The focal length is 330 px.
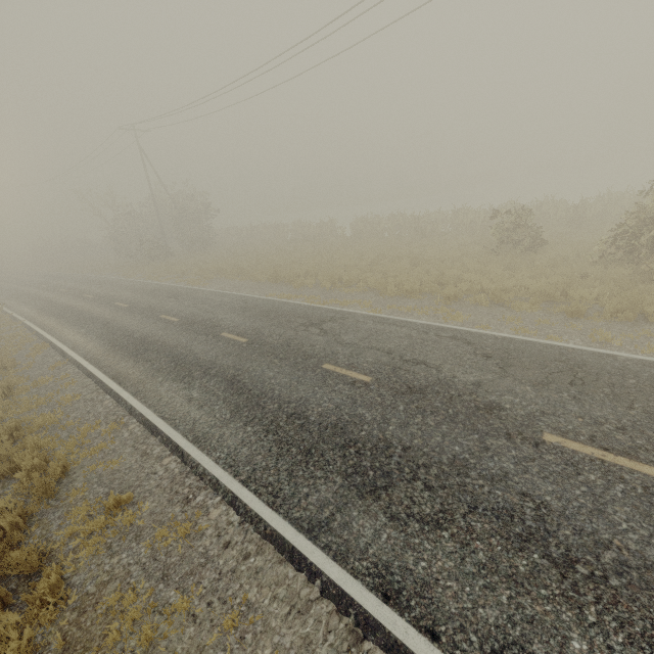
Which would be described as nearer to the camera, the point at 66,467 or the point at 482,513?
the point at 482,513

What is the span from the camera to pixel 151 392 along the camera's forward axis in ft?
29.6

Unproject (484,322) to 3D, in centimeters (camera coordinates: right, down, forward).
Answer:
(486, -14, 1006)

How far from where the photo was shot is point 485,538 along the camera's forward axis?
13.7 ft

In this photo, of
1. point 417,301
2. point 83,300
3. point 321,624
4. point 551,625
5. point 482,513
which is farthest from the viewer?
point 83,300

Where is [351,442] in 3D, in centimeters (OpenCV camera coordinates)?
(44, 214, 604)

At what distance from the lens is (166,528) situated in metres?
5.29

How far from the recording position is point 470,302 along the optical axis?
11461mm

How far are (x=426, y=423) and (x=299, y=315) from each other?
24.1 ft

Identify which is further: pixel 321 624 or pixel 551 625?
pixel 321 624

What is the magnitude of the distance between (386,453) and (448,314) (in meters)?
6.47

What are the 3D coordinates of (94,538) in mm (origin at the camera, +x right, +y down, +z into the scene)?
(-3794, 3443, 5336)

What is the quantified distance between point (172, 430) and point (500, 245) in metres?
16.4

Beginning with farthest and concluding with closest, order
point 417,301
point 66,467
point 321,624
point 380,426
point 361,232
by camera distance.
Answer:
1. point 361,232
2. point 417,301
3. point 66,467
4. point 380,426
5. point 321,624

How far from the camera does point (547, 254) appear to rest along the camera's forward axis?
14180 millimetres

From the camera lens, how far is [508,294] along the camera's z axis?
10.7 metres

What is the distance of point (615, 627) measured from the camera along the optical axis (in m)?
3.24

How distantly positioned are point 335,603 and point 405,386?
4201 millimetres

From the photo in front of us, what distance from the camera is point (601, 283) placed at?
437 inches

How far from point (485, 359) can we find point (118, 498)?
319 inches

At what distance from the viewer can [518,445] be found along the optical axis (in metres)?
5.36
